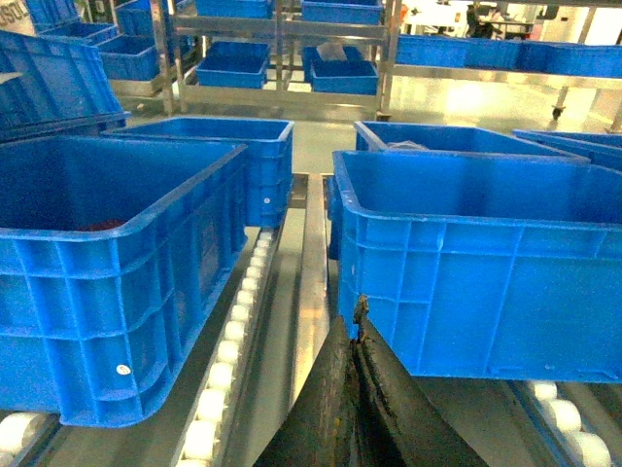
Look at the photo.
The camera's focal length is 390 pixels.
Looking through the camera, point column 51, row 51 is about 32 inches away.
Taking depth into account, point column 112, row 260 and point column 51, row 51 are 31 inches apart.
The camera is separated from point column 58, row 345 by 11 inches.
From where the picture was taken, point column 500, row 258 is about 13 inches away.
